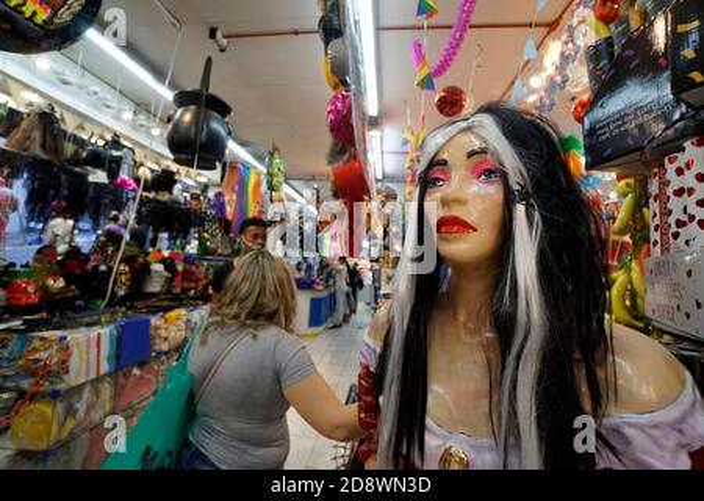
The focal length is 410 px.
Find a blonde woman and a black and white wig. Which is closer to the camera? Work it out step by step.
Blonde woman: at (257, 376), depth ~ 123.0 cm
Black and white wig: at (520, 304), depth ~ 79.9 cm
Depths: 79.9 < 123.0
Answer: black and white wig
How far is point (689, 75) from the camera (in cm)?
79.2
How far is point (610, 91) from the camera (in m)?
1.010
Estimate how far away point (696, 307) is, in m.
0.816
